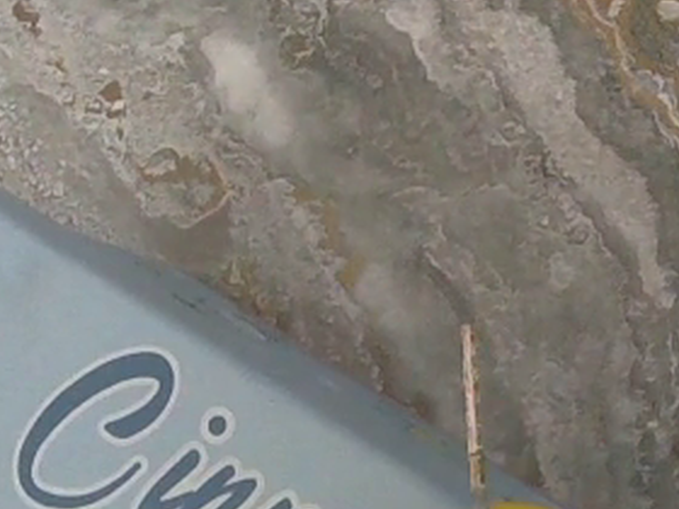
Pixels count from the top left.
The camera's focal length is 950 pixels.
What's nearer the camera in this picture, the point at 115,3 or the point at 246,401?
point at 246,401

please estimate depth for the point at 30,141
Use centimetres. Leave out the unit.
22.9

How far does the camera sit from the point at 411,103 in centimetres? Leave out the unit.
19.8

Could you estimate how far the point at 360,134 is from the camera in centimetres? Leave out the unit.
20.1

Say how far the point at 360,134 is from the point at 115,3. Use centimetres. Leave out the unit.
7.2

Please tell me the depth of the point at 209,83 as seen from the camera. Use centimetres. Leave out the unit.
21.6

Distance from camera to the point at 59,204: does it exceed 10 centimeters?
Yes.

